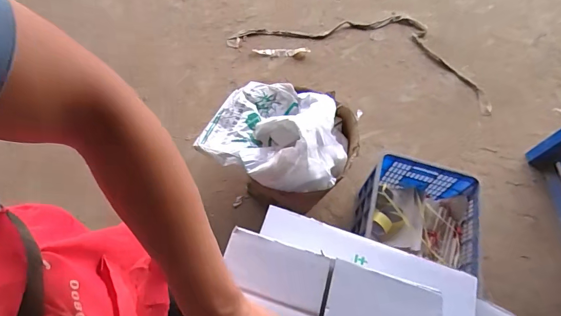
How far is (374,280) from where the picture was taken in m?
0.425

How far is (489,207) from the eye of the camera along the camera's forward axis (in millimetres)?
1647

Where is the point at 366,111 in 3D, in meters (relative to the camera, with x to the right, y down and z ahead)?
(0.417, -0.233, 1.852)

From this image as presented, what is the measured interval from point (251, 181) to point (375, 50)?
110.0 centimetres

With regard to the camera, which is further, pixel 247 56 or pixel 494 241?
pixel 247 56

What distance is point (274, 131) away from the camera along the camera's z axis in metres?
1.408

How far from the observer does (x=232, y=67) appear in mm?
1921

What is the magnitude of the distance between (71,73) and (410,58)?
2.019 metres

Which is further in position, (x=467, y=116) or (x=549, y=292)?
(x=467, y=116)

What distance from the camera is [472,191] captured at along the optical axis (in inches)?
54.19

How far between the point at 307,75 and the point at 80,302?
169.1 centimetres

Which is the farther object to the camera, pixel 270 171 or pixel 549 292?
pixel 549 292

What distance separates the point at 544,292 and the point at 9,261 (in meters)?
1.757

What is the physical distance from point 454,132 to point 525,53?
0.682 m

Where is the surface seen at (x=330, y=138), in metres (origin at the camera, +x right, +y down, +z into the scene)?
(0.174, -0.071, 1.336)

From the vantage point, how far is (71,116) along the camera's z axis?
11.51 inches

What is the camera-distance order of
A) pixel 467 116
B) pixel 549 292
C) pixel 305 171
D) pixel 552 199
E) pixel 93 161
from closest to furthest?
pixel 93 161 → pixel 305 171 → pixel 549 292 → pixel 552 199 → pixel 467 116

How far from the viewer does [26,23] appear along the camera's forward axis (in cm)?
25.8

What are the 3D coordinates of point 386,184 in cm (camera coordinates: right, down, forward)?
(41.1, 10.2, 150.0)

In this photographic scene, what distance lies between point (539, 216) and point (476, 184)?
0.505m

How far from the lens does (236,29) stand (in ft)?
6.863

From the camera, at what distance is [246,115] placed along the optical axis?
143.7 cm

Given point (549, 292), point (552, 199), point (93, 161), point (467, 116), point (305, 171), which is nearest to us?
point (93, 161)
